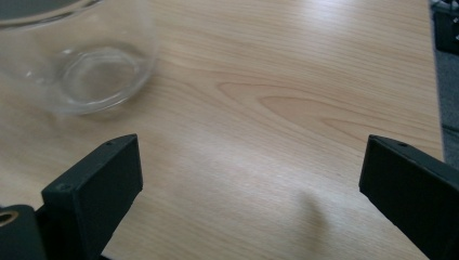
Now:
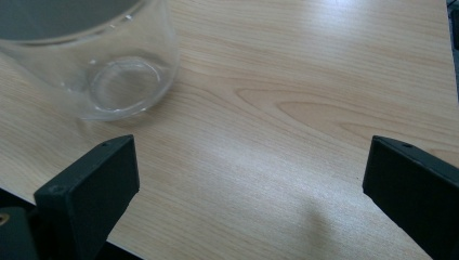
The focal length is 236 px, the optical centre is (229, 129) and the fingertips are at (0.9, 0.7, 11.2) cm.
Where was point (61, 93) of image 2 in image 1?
[29, 84]
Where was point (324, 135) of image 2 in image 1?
[306, 131]
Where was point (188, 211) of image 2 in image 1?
[165, 209]
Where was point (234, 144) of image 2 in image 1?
[214, 140]
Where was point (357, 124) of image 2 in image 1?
[340, 119]
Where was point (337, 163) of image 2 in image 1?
[318, 158]
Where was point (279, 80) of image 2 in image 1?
[262, 74]
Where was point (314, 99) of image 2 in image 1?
[297, 94]
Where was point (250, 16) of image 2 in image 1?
[234, 9]
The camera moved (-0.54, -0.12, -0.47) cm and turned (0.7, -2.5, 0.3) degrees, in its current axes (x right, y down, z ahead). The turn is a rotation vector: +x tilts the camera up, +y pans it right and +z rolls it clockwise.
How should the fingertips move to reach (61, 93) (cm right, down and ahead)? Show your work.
Same point in image 1: (29, 84)
Lens distortion: small
With the camera's turn undone = (29, 84) rotated by (-0.7, 2.5, -0.3) degrees = (46, 89)
Shift in x = 46 − 61 = -15 px
Pixels from centre = 46 − 229 = -183 px
Depth = (focal length × move right − pixels from centre × move ahead) ÷ shift = (236 × (-0.54) − (-183) × (-0.47)) ÷ (-15) = (-127.44 − 86.01) ÷ (-15) = -213.45 ÷ (-15) = 14.2 cm
Right of the camera = (x − centre x) × depth ÷ focal length = (61 − 229) × 14.2 ÷ 236 = -10.1 cm
Down from the camera = (y − centre y) × depth ÷ focal length = (93 − 129) × 14.2 ÷ 236 = -2.2 cm
Offset = (right, down, depth) − fingertips = (-10.1, -2.2, 14.2) − (0.9, 0.7, 11.2) = (-11.0, -2.9, 3.0) cm
Between the fingers? no
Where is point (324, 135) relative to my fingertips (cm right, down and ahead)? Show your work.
Same point in image 1: (306, 131)
Lens distortion: small
With the camera's turn undone = (306, 131) rotated by (-0.7, 2.5, -0.3) degrees = (318, 134)
Shift in x = 318 − 324 = -6 px, too small to triangulate
Depth ≈ 13.8 cm
Right of the camera = (x − centre x) × depth ÷ focal length = (324 − 229) × 13.8 ÷ 236 = 5.6 cm
Down from the camera = (y − centre y) × depth ÷ focal length = (135 − 129) × 13.8 ÷ 236 = 0.4 cm
Offset = (right, down, depth) − fingertips = (5.6, 0.4, 13.8) − (0.9, 0.7, 11.2) = (4.7, -0.3, 2.6) cm
Between the fingers? no
